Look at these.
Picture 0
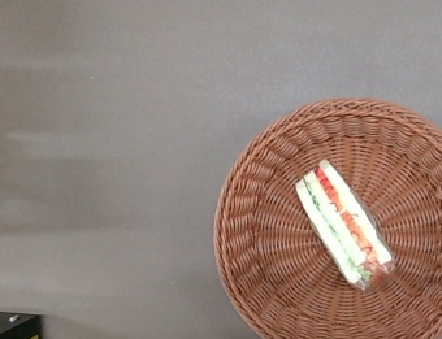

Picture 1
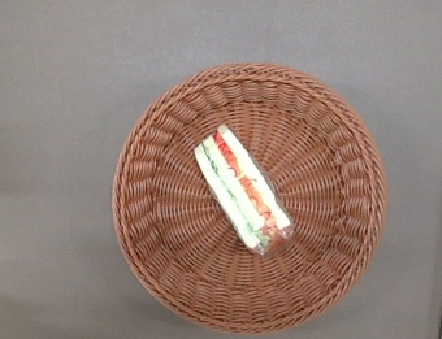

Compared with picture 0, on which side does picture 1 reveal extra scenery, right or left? Right.
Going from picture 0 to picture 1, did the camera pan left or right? Right.
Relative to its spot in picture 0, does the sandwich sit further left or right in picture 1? Left.
